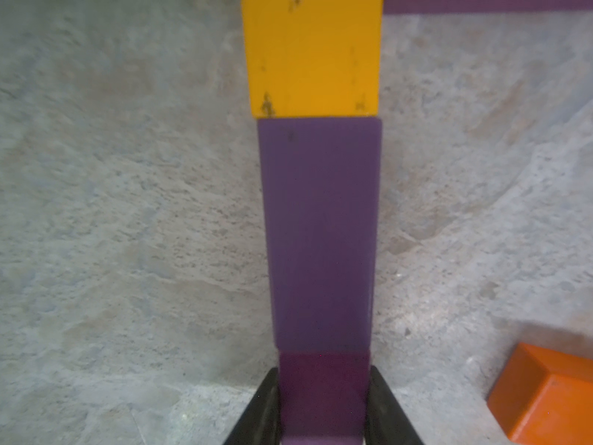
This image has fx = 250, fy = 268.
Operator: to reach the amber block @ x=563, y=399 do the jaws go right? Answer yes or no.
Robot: yes
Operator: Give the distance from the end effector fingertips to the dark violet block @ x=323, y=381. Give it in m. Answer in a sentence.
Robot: It measures 0.020 metres.
